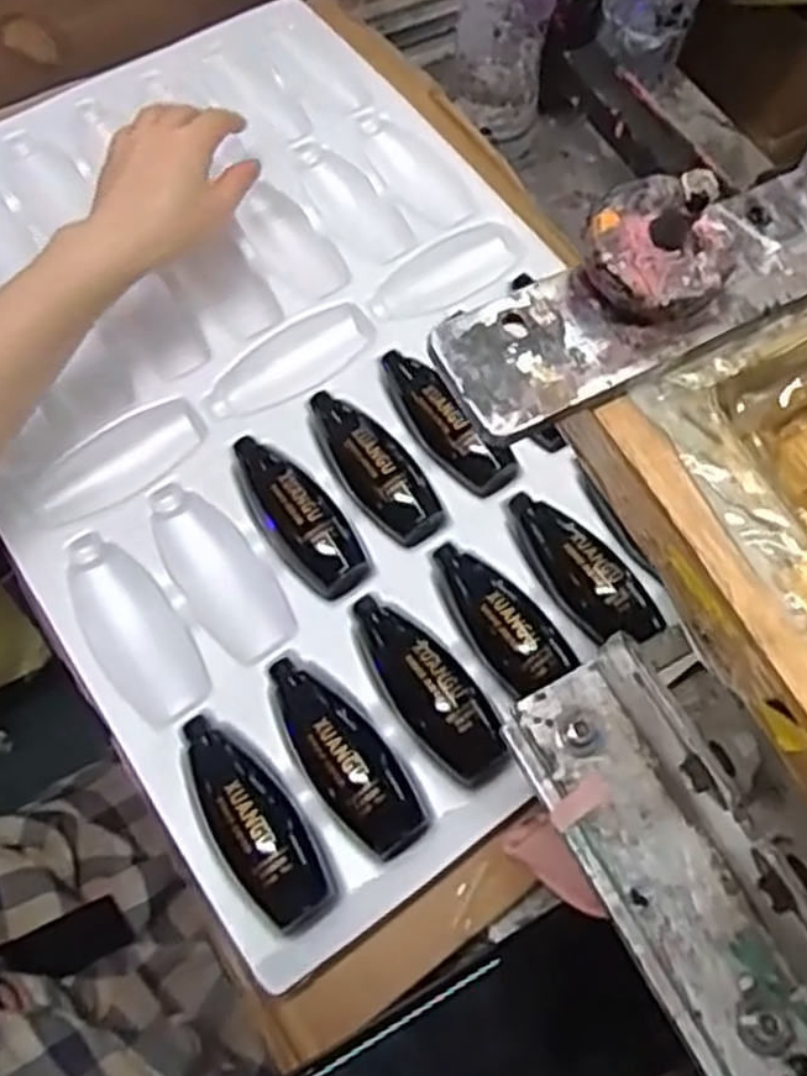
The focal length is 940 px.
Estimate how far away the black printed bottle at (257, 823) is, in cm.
42.5
